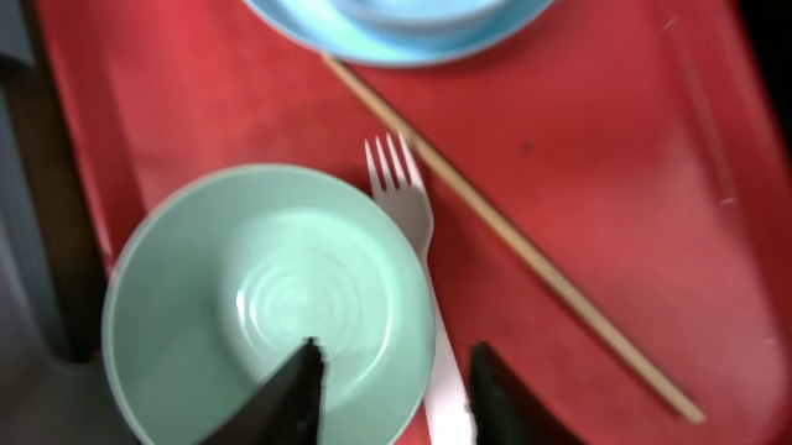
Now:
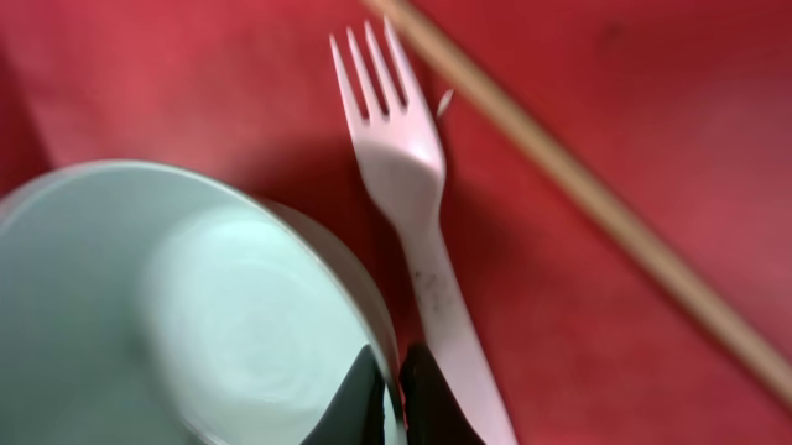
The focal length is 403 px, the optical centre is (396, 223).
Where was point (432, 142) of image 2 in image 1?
[427, 209]
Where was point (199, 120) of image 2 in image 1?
hidden
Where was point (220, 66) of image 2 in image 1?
[293, 153]
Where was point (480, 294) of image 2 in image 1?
[452, 306]
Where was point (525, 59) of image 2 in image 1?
[481, 163]
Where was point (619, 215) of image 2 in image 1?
[537, 258]
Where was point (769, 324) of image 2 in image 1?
[628, 329]
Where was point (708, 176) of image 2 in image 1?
[587, 236]
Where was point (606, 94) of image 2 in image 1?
[528, 186]
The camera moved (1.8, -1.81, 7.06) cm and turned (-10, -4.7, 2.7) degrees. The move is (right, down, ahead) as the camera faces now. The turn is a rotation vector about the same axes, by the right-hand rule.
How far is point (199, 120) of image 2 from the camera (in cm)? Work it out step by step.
Match in image 1: hidden, so can't triangulate
Depth ≈ 13.1 cm
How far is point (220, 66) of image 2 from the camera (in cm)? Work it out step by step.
Match in image 1: (293, 153)
Lens distortion: small
Without the rotation = (293, 153) rotated by (10, 4.7, -2.7) degrees = (319, 84)
Disparity in x = 319 − 220 = 99 px
Pixels from centre = 319 − 396 = -77 px
Depth = (focal length × move right − pixels from centre × move ahead) / disparity = (403 × 1.8 − (-77) × 7.06) / 99 = (725.4 − (-543.62)) / 99 = 1269.02 / 99 = 12.8 cm
